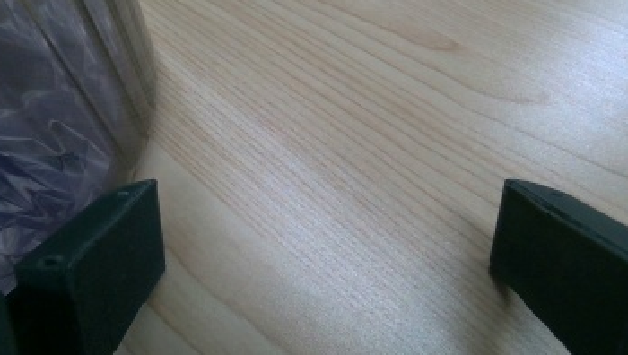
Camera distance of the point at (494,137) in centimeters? 12.0 cm
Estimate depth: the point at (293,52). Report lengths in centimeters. 13.3 cm
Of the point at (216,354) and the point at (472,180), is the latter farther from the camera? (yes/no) yes
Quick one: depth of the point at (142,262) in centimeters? 7.8 cm
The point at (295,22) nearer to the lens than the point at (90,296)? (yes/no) no
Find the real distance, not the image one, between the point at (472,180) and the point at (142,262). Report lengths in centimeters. 8.9 cm
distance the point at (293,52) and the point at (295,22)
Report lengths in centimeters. 1.5 cm
